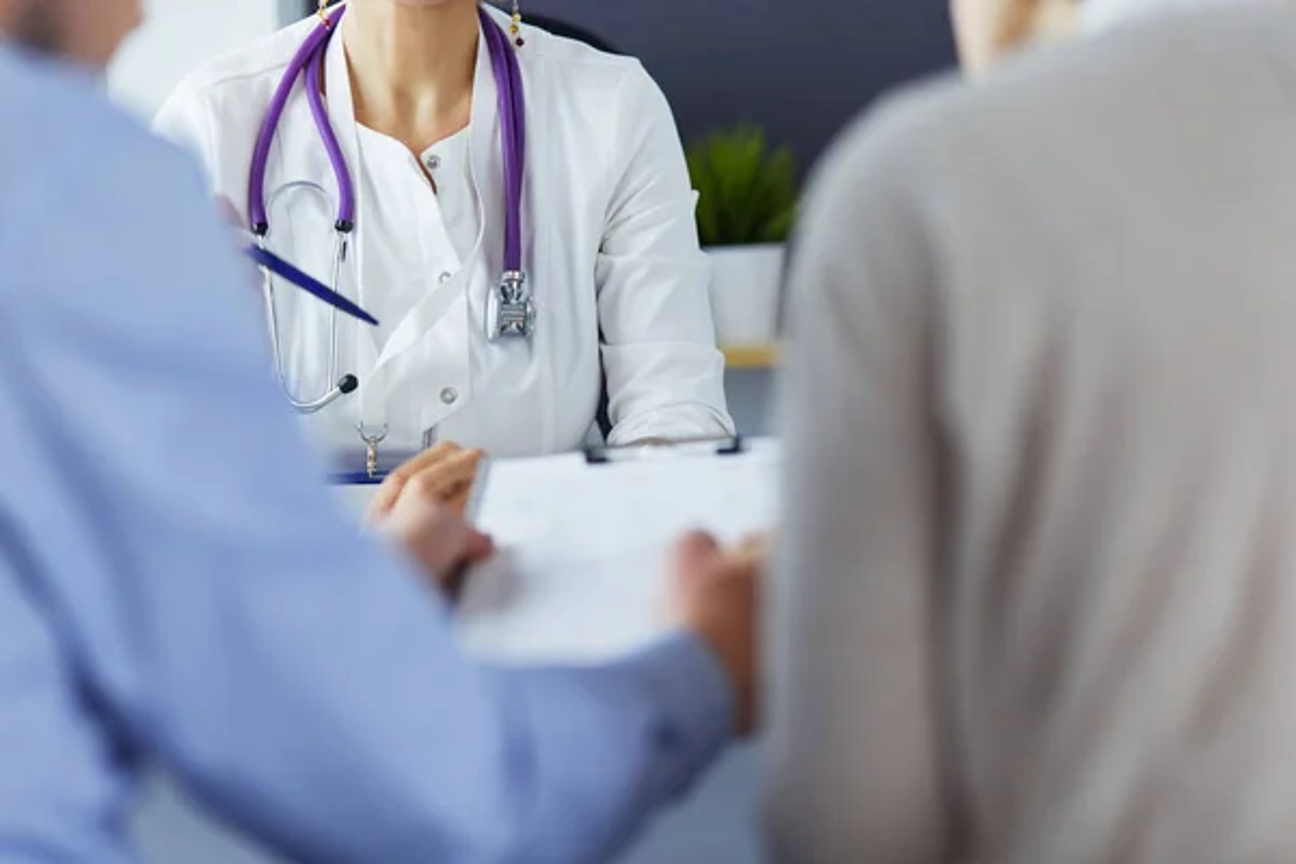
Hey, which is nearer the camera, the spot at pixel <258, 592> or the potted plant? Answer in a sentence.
Of the spot at pixel <258, 592> and the potted plant, the shallower in depth is the spot at pixel <258, 592>.

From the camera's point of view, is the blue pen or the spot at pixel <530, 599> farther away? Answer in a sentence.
Given the spot at pixel <530, 599> and the blue pen, the farther one from the lens is the blue pen.

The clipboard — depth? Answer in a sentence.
Relative to the camera, the clipboard sits at a depth of 1.58 m.

